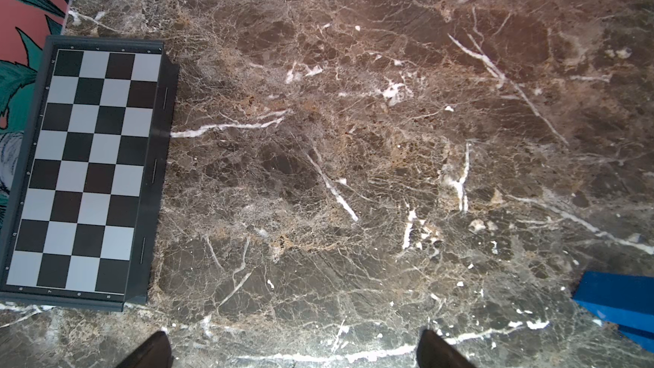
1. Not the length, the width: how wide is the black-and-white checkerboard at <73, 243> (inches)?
Approximately 4.3 in.
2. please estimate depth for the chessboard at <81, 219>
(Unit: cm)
Approximately 23.4 cm.
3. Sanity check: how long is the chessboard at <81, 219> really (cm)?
Approximately 24.6 cm.
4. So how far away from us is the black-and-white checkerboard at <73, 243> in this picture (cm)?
Approximately 23.1 cm.
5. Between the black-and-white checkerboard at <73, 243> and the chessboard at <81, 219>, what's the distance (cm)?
Approximately 2.2 cm.
